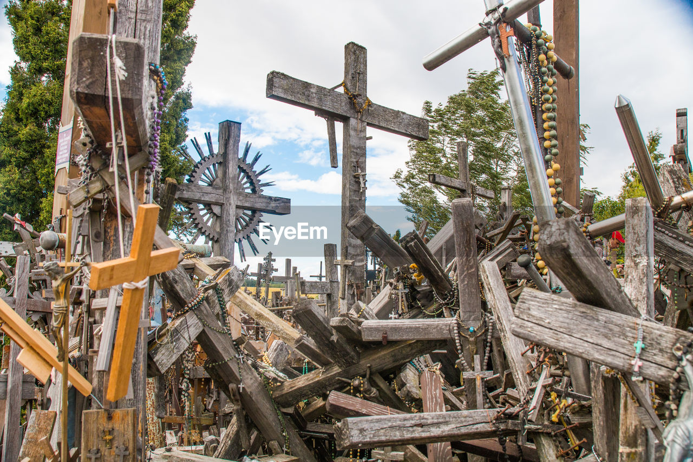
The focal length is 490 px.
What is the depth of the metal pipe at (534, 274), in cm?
352.3
